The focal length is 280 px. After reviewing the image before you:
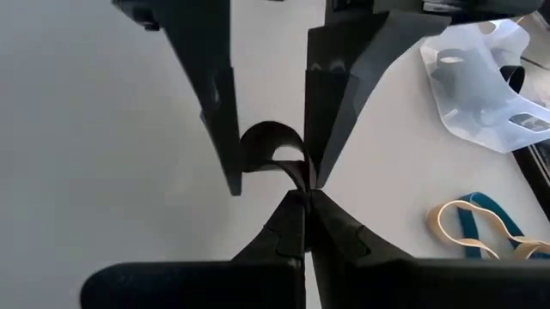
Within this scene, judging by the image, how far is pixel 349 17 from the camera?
0.112m

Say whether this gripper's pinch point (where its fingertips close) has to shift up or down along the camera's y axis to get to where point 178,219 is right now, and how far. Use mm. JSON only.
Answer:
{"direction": "down", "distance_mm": 22}

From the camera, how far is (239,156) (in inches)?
4.32

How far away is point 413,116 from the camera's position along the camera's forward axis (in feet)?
1.124

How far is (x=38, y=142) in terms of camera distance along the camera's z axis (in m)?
0.167

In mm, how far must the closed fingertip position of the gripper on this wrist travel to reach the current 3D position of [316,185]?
22

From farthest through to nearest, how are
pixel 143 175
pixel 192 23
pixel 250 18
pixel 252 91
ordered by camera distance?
pixel 250 18 → pixel 252 91 → pixel 143 175 → pixel 192 23

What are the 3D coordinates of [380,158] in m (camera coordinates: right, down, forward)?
(0.101, 0.003, 0.281)

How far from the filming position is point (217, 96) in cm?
9.5

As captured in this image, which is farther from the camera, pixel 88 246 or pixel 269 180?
pixel 269 180

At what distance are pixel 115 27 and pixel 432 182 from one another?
13.19 inches

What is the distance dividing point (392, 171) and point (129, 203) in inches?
9.14

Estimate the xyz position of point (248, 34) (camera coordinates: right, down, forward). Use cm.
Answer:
(-3.3, -12.8, 29.5)

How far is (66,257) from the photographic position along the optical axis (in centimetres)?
14.6

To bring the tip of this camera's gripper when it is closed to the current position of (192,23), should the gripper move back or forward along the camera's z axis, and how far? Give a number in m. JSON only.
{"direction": "back", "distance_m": 0.033}

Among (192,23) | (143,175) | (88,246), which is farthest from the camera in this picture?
(143,175)

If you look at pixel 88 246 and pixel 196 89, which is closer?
pixel 196 89

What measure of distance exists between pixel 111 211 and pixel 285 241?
0.142m

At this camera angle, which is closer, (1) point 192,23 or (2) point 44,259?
(1) point 192,23

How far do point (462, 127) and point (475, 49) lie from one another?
0.096 metres

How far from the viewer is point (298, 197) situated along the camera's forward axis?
97mm

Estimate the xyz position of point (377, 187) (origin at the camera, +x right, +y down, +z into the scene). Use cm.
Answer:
(9.1, 3.0, 26.0)

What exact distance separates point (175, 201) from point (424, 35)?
0.163m

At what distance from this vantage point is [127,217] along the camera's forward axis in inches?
6.57

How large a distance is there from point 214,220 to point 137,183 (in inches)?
2.16

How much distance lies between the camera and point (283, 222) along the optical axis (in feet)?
0.253

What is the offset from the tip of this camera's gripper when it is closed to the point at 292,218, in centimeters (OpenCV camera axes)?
(-0.7, -0.1, -3.0)
